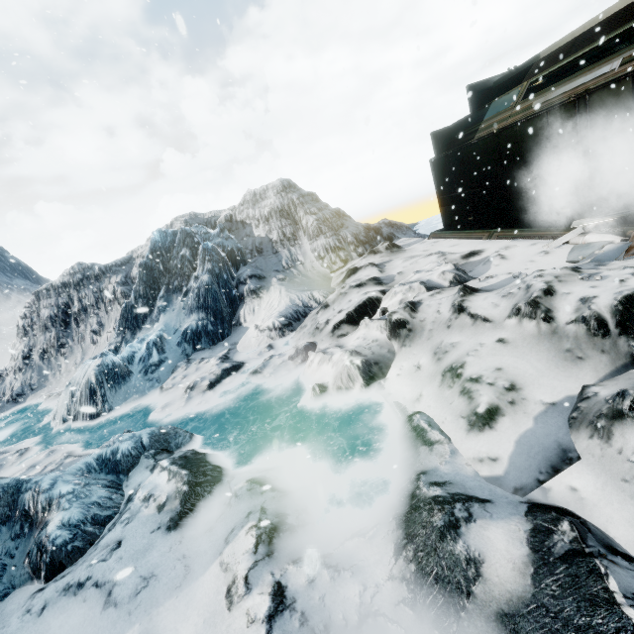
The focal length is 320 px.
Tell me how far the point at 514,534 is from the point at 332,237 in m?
13.4

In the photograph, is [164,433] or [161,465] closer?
[161,465]

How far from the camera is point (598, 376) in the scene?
3.82 m

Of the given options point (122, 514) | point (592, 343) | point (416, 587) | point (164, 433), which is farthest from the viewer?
point (164, 433)

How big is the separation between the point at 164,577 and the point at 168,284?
12.9 meters

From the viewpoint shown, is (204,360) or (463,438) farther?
(204,360)

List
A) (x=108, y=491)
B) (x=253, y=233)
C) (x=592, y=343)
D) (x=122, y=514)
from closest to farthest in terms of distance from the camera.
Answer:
1. (x=592, y=343)
2. (x=122, y=514)
3. (x=108, y=491)
4. (x=253, y=233)

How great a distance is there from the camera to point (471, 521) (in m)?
3.02

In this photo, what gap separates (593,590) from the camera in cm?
217

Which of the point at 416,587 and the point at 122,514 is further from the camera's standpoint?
the point at 122,514

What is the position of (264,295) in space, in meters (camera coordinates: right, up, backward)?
(-2.23, 0.89, -13.31)

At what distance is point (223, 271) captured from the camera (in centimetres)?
1412

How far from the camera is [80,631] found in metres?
3.56

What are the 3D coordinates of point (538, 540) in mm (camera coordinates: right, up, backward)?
(1907, -1924, -2730)

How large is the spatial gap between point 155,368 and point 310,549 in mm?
9157

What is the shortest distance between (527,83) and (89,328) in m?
20.6

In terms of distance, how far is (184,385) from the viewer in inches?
368

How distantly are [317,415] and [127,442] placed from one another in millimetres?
3648

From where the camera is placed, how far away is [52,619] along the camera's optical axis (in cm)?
380

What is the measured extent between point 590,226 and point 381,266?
565 centimetres

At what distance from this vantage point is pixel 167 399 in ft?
29.7

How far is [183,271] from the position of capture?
14.9 metres

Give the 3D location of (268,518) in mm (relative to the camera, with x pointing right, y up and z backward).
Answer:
(-613, -2574, -4047)
